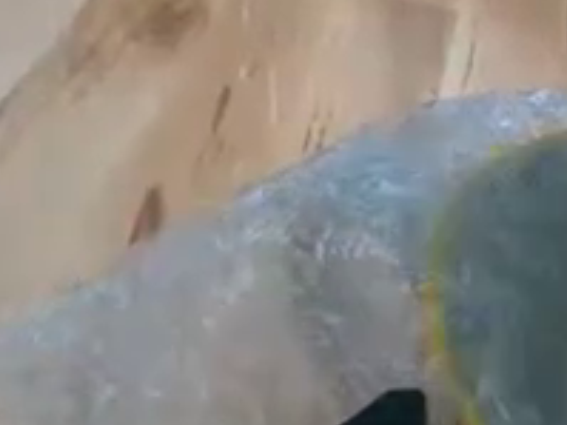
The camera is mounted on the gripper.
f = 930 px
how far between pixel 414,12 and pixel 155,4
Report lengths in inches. 3.9 in.
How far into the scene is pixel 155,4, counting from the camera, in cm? 37.1 cm.
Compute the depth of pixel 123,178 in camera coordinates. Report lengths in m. 0.294 m.
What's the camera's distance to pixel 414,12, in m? 0.376 m.
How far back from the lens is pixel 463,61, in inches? 13.8 in.
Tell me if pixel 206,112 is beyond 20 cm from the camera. Yes.
